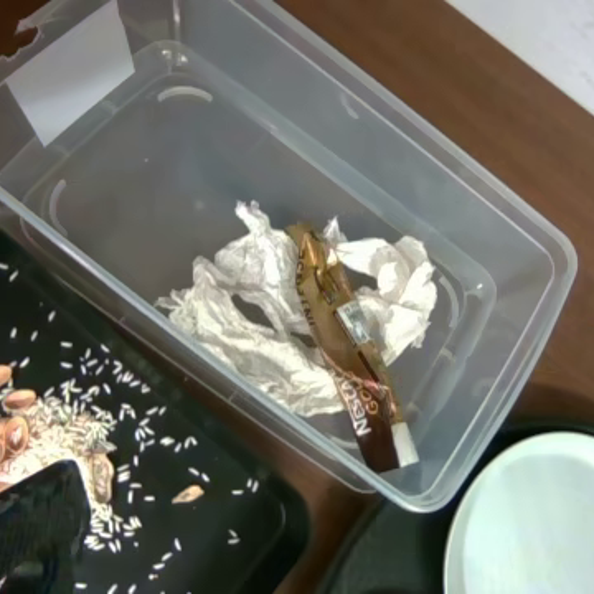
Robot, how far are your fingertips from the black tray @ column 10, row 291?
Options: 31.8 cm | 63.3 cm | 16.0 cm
31.8 cm
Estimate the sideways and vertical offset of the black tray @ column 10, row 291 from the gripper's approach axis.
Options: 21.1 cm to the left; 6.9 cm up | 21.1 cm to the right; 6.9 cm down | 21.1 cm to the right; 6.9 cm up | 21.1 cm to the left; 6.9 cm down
21.1 cm to the left; 6.9 cm down
